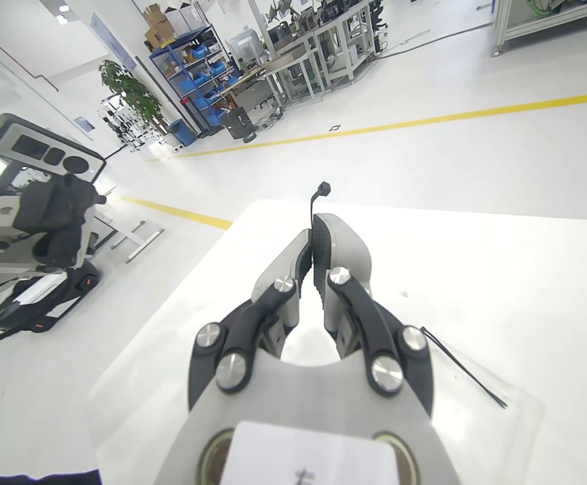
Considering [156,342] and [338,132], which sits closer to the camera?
[156,342]

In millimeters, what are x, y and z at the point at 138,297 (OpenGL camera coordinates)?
(-1486, -608, -1758)

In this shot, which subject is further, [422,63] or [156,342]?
[422,63]

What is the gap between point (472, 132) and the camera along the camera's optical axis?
1.507m

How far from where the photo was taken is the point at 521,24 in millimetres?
1847

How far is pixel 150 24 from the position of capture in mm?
3777

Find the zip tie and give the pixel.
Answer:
(323, 188)

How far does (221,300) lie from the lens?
0.444 m

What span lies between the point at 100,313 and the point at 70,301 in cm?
61.7

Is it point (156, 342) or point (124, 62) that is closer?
point (156, 342)

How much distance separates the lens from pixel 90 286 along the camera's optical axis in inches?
82.95

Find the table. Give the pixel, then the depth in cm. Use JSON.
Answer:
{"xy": [459, 275], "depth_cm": 29.9}

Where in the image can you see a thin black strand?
(462, 367)

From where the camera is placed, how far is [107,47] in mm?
4042

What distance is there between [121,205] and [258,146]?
2953 mm

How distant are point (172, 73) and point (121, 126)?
290.4cm

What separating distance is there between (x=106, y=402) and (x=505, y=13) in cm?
345.4

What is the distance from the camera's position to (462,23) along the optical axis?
10.210ft

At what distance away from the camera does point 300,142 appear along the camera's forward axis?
8.590 ft

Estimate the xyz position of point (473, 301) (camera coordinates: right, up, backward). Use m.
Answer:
(0.217, -0.100, -0.272)
